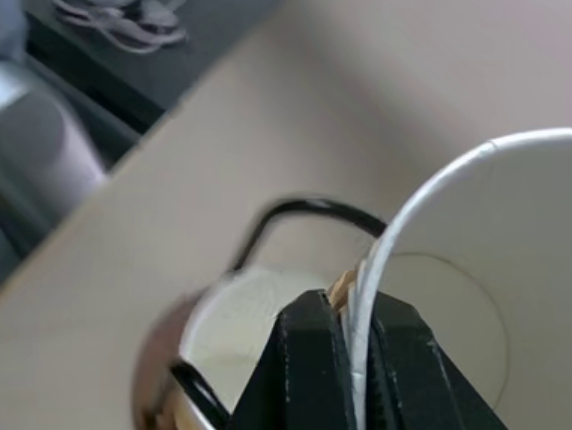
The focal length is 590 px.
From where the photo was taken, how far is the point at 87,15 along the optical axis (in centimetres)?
116.8

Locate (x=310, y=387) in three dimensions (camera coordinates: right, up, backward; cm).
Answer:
(0.3, -1.9, -6.4)

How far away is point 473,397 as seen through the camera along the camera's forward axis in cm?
6.6

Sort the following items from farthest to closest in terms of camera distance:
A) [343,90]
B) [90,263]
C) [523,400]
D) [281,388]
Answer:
[343,90] > [90,263] > [523,400] > [281,388]

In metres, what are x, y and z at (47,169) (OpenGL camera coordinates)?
(-0.187, 0.036, -0.461)

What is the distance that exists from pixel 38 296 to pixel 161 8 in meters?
1.06

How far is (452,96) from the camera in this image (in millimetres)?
413

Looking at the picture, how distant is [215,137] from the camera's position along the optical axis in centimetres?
34.3

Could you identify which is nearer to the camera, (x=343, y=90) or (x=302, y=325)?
(x=302, y=325)

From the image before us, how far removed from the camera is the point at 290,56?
1.260ft

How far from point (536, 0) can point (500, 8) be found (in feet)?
0.14

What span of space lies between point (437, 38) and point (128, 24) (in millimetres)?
904

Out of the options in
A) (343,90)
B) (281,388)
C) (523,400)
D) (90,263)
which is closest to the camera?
(281,388)

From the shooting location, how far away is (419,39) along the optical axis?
42.5cm

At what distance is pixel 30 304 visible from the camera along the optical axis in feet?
0.91

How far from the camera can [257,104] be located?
0.36m

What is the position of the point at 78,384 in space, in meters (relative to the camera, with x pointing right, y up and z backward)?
(-0.096, -0.078, -0.267)

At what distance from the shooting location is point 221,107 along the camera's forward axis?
1.158ft

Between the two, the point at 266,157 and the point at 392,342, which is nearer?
the point at 392,342

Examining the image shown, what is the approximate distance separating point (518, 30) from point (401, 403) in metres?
0.46

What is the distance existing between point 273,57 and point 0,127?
0.21m

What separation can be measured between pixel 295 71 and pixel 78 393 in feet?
0.75

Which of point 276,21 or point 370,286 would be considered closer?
point 370,286
